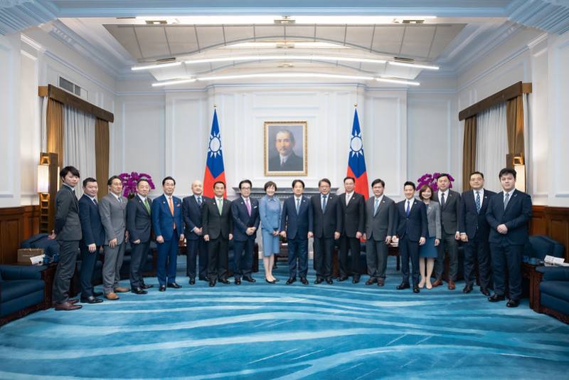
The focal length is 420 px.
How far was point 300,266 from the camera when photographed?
20.0ft

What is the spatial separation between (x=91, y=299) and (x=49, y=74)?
3.75 meters

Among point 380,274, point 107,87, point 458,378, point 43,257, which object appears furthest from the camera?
point 107,87

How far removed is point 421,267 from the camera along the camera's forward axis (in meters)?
5.80

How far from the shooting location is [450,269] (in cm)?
573

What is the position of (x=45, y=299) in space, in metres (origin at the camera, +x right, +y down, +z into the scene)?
(-2.71, 1.23, 4.73)

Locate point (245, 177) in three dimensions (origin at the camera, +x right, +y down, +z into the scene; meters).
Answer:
(-0.83, -0.27, 8.91)

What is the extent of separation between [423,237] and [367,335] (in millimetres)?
2177

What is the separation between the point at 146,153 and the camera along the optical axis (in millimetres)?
9312

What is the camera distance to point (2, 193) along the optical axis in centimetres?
525

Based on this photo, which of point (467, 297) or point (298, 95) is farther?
point (298, 95)

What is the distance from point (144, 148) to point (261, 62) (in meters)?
3.24

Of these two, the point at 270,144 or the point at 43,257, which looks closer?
the point at 43,257

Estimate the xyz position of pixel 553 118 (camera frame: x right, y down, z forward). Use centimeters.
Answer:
(349, -93, 542)

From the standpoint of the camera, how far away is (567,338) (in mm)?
3781

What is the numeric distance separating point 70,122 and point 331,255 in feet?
16.1

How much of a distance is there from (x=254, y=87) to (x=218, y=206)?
3785 millimetres

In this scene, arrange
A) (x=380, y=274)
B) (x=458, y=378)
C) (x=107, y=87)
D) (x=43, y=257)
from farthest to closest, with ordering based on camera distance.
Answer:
(x=107, y=87) > (x=380, y=274) > (x=43, y=257) > (x=458, y=378)

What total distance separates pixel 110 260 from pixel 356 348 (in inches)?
131

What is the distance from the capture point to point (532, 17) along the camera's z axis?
5035 millimetres

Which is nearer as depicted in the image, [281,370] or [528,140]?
[281,370]

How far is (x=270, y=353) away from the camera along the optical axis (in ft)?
11.0

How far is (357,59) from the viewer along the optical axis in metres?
7.10
